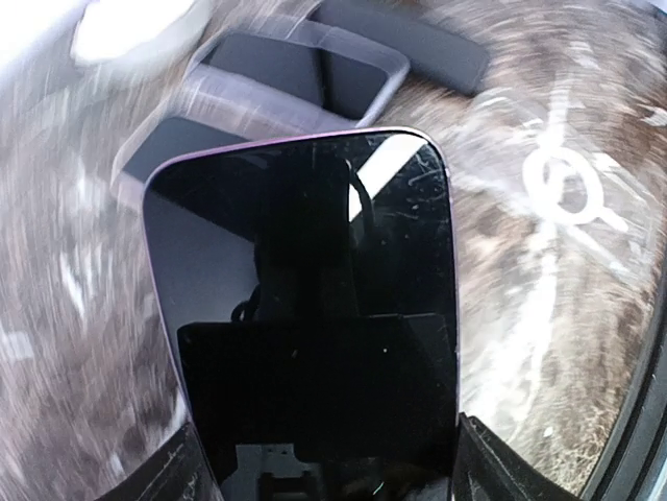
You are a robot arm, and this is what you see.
- In three-dimensional space, how far apart are point column 440, row 26 and point column 150, row 114 in cm? Write numbers in words.
- Twenty-three centimetres
- In three-dimensional space, how far apart are point column 162, row 233 and point column 371, row 29 in cm? Write numbers in words.
- Twenty-four centimetres
- In three-dimensional space, how far apart are point column 236, row 165 and point column 439, row 480 in cm? Write numbers in words.
- Nine centimetres
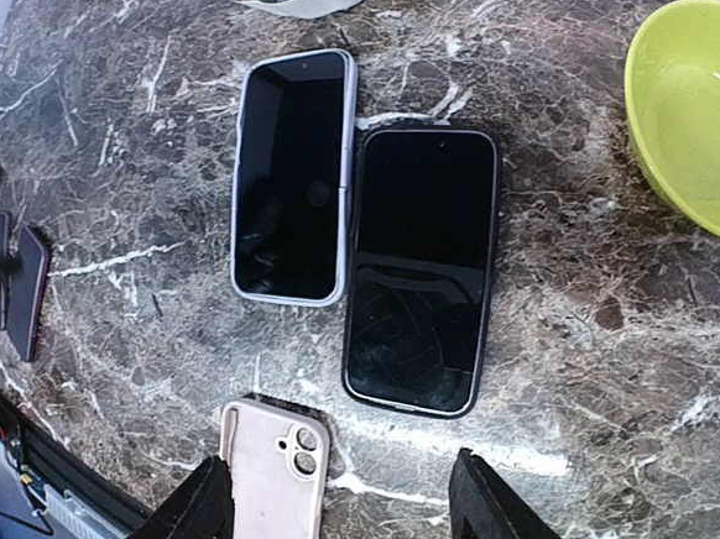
- In three-dimensional space, how far apart are point column 405, row 240 and point column 348, row 221 in cm? Write numbers in words.
- Three centimetres
- In three-dimensional space, how far apart are point column 252, row 79 and point column 93, row 331 in cm? Write numbers in words.
- Twenty-six centimetres
- In three-dimensional space, how far apart are point column 38, row 373 and point column 38, row 513 in cm? Write numbers in words.
- Twenty-two centimetres
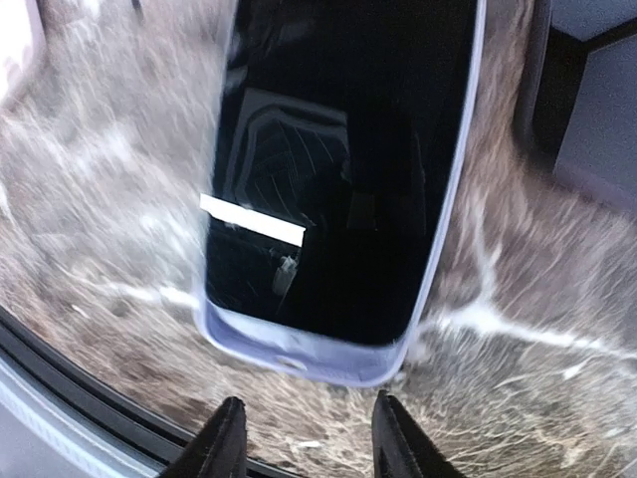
- In three-dimensional space, how far apart are point column 82, row 327 and point column 481, row 53 in cm? Write numbers in words.
- Twenty-one centimetres
- In three-dimensional space, how far apart are point column 309, row 110 and point column 457, row 186 in cm? Write numbers in words.
- Five centimetres
- In three-dimensional space, how far apart are point column 32, row 135 and point column 453, row 365 in cm? Write numbers in words.
- Twenty-two centimetres
